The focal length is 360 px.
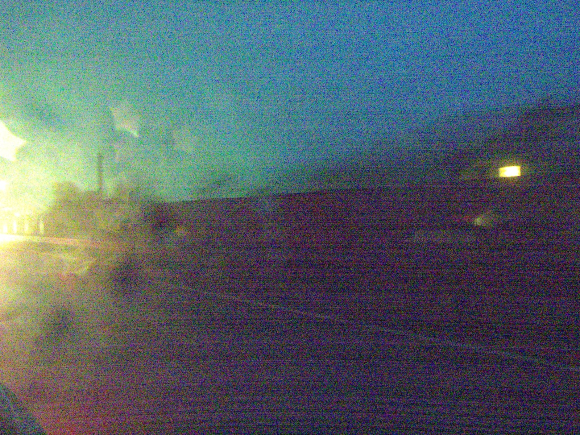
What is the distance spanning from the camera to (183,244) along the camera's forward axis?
12.3m

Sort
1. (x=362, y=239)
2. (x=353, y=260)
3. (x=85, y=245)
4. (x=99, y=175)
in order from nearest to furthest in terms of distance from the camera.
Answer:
1. (x=353, y=260)
2. (x=362, y=239)
3. (x=85, y=245)
4. (x=99, y=175)

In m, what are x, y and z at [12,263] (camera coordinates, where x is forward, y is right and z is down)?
(14.37, -10.98, 1.76)

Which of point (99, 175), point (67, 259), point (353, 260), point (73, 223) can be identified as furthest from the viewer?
point (99, 175)

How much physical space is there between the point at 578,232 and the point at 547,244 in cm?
42

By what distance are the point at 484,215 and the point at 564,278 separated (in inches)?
67.2

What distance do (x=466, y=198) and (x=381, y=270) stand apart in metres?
1.91

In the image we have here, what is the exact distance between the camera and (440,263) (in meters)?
5.54

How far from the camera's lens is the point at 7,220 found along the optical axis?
3163 centimetres

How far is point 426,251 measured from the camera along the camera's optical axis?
22.2 ft

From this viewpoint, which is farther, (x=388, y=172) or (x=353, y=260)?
(x=388, y=172)

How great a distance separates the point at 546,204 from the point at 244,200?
22.8 ft

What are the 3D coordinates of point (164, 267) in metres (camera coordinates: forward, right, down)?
(11.30, -3.91, 1.51)

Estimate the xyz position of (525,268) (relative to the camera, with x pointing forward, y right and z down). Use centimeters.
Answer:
(571, 373, 79)

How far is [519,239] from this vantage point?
5.76m

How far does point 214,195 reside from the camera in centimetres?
1092

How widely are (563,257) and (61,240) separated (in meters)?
19.4

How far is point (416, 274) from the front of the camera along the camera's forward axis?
579cm

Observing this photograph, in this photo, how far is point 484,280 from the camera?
5221mm

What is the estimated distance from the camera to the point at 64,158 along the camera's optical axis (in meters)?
3.54

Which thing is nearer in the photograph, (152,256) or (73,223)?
(152,256)

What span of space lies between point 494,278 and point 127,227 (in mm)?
12484
